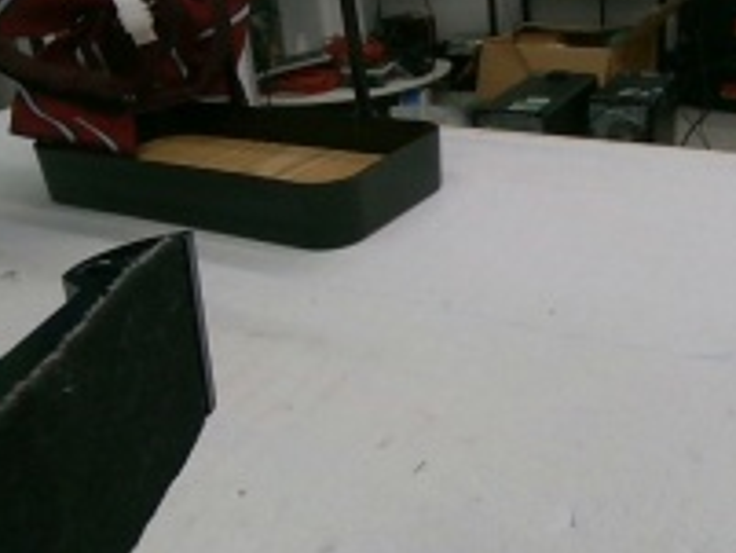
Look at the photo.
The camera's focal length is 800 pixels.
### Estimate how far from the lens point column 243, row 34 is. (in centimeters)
approx. 47.6 cm

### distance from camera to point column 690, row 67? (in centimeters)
approx. 263.2 cm

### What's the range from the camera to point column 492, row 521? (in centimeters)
approx. 18.8 cm

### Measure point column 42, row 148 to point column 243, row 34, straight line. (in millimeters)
approx. 130 mm

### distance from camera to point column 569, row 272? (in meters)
approx. 0.296 m

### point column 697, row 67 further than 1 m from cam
yes

